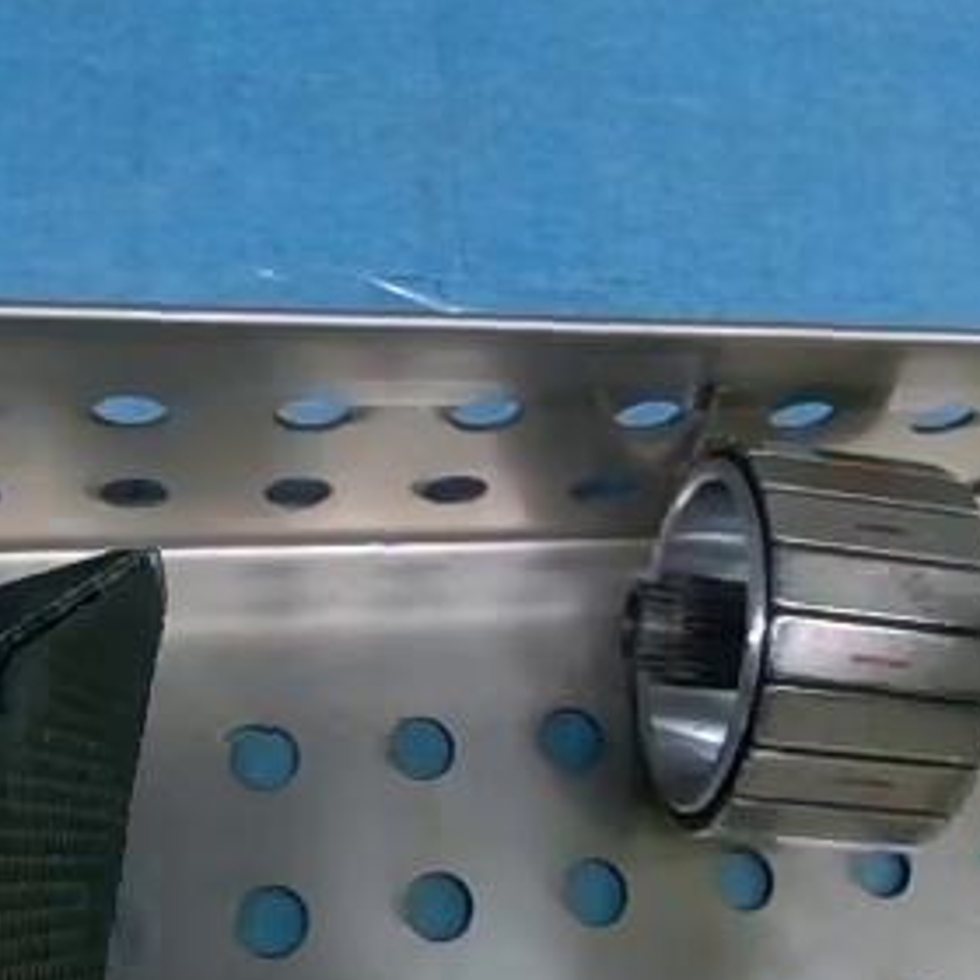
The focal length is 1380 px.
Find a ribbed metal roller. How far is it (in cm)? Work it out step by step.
Pixel: (813, 638)
Opposite edges: (799, 839), (826, 452)
Span in pixels = sqrt((826 - 799)**2 + (839 - 452)**2) = 388 px
Real span ~ 3.3 cm
Distance = focal length * real span / span in pixels = 1380 * 3.3 / 388 = 11.7 cm
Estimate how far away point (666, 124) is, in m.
0.172
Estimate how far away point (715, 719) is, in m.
0.123
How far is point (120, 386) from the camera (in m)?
0.108
